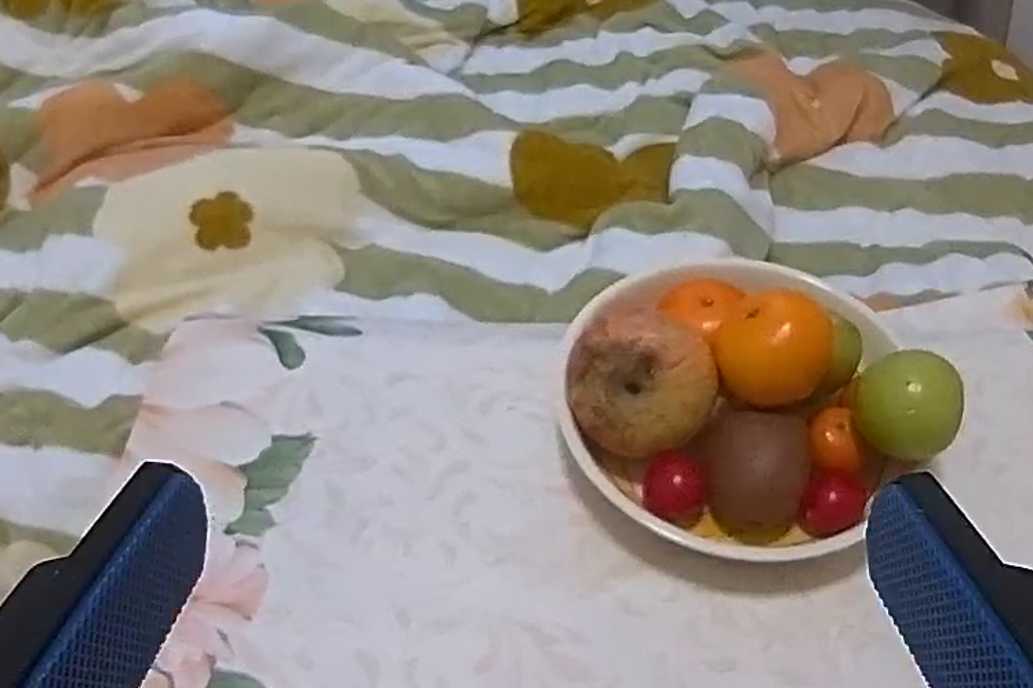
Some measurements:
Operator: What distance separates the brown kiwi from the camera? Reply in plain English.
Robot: The camera sees the brown kiwi at a depth of 14.5 inches.
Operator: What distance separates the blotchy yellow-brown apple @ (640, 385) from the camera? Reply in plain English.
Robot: The camera sees the blotchy yellow-brown apple @ (640, 385) at a depth of 15.2 inches.
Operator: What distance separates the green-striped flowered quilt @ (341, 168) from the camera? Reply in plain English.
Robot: The camera sees the green-striped flowered quilt at a depth of 33.3 inches.
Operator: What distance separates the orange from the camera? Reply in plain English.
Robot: The camera sees the orange at a depth of 14.8 inches.
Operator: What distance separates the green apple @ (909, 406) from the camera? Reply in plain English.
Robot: The camera sees the green apple @ (909, 406) at a depth of 14.4 inches.
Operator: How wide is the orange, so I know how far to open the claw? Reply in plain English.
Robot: Width-wise, the orange comes in at 2.3 inches.
